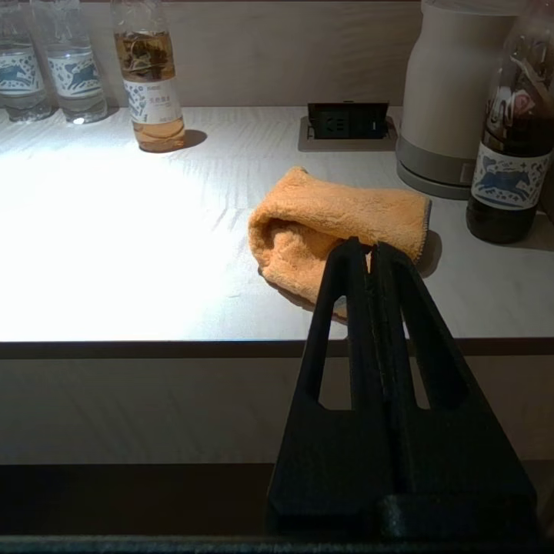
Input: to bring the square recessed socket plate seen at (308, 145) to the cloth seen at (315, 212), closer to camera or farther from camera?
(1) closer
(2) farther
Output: 1
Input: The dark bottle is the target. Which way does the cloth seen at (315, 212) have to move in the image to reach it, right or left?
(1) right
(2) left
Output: 1
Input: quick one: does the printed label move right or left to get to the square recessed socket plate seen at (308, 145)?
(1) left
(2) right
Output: 2
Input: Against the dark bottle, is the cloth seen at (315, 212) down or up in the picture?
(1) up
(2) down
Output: 2
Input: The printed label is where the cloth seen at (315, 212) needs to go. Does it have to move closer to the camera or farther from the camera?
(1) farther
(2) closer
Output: 1
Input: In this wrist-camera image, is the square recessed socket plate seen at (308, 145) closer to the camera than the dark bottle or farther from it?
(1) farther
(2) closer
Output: 1
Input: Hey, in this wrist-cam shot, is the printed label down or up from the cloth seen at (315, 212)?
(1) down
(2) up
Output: 2
